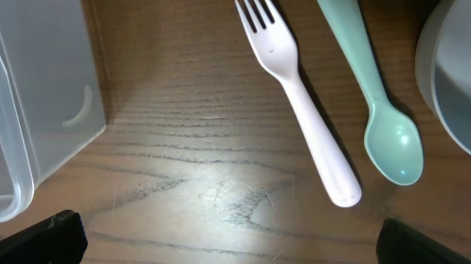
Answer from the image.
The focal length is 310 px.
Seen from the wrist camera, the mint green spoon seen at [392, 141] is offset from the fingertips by 10.7 centimetres to the right.
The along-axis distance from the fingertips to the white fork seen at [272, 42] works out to 12.6 centimetres.
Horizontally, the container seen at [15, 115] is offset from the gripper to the left.
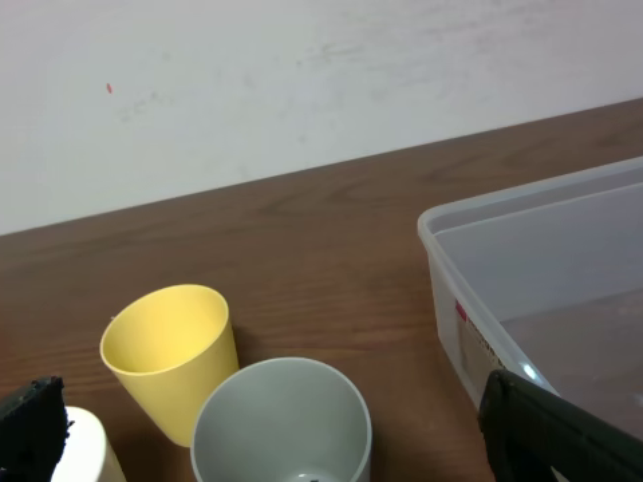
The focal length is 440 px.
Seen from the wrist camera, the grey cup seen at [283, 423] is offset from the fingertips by 1.0 centimetres to the right.
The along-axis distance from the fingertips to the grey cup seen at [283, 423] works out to 10.0 centimetres.
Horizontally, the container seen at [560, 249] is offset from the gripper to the right.
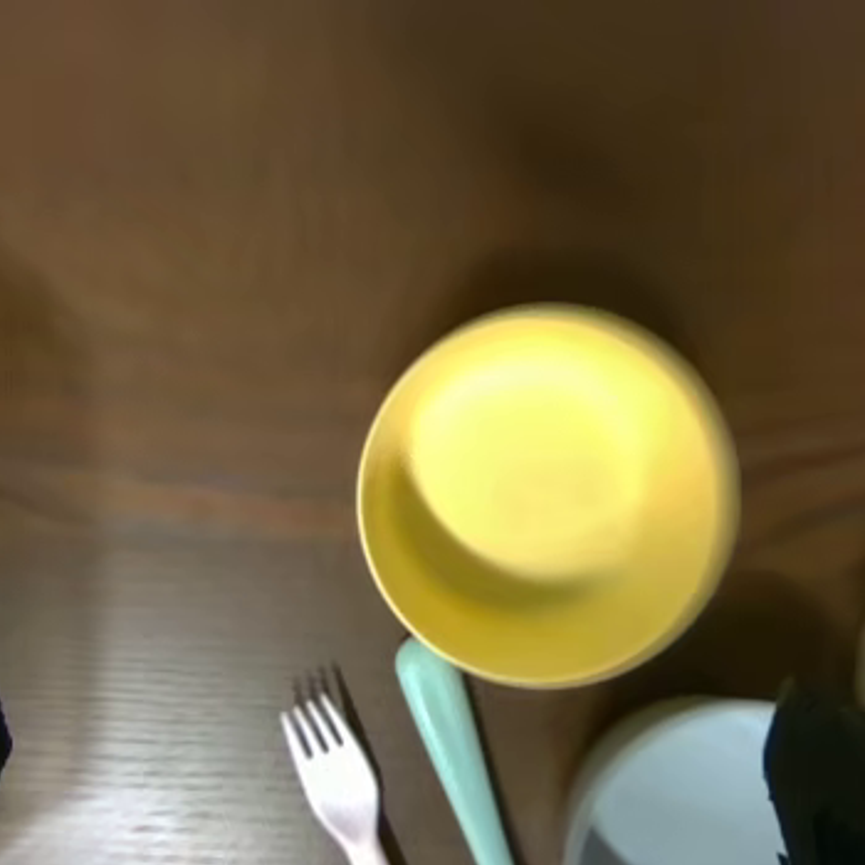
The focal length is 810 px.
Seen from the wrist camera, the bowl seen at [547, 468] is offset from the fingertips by 6.3 centimetres to the right.
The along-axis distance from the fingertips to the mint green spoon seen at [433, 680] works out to 15.6 centimetres.
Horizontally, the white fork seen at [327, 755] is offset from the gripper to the left.
